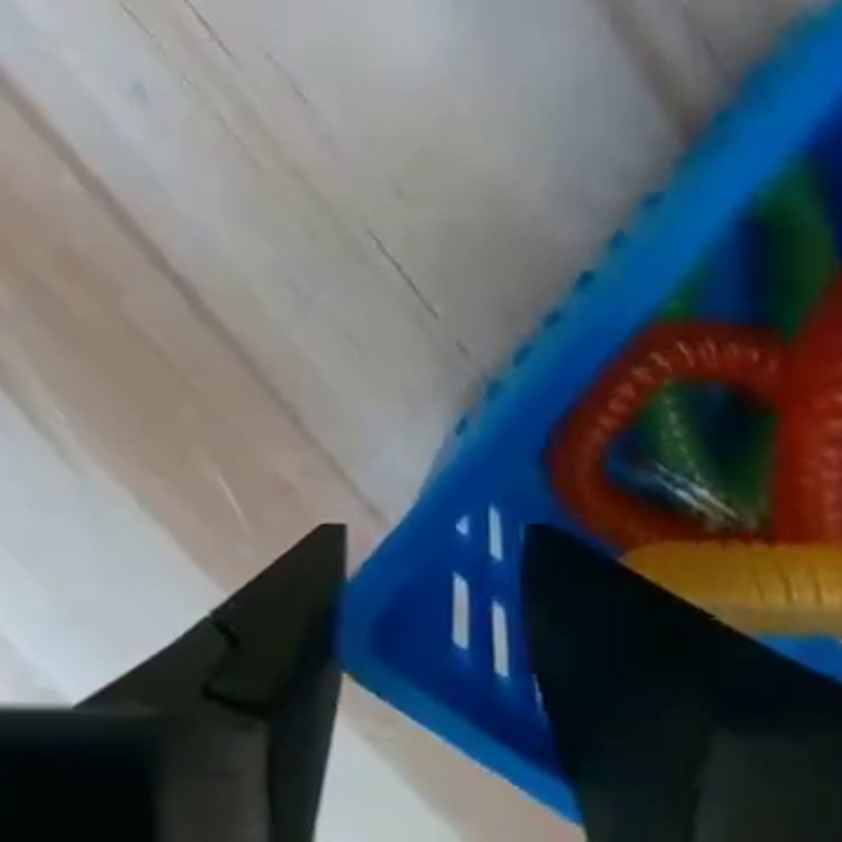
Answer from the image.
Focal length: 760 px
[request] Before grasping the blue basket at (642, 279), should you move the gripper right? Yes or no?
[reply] yes
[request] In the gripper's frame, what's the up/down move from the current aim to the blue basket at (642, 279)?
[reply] Target offset 4.2 cm up.
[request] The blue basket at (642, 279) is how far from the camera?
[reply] Roughly 7.8 cm.
